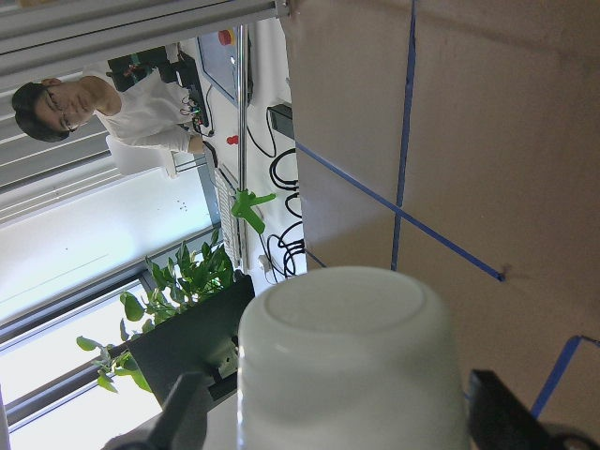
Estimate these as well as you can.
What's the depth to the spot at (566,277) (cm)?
That's 40.1 cm.
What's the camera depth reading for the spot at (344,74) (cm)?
54.3 cm.
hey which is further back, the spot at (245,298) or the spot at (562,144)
The spot at (245,298) is further away.
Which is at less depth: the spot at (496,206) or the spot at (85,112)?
Should be the spot at (496,206).
